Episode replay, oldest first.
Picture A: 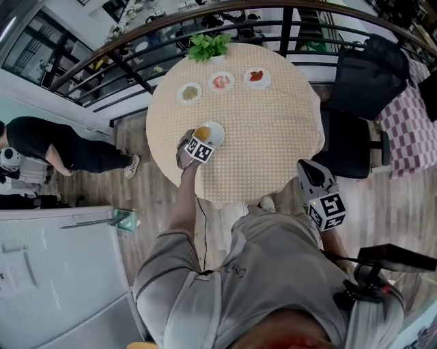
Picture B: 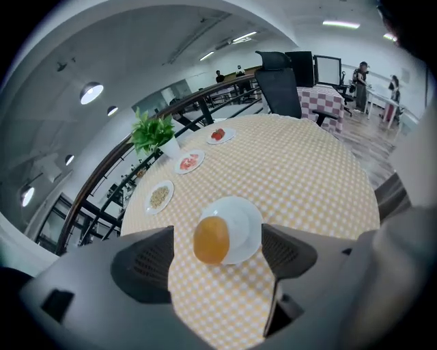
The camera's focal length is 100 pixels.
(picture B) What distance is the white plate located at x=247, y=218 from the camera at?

22.4 centimeters

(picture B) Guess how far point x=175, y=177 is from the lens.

42.8 centimeters

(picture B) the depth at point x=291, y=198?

21.6 centimeters

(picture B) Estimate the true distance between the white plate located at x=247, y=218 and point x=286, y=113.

91.7 centimeters

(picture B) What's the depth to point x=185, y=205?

31.4 centimeters

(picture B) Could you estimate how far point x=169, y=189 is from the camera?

38.0 centimeters

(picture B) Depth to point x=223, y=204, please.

26.8 centimeters

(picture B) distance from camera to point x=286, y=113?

68.9 centimeters

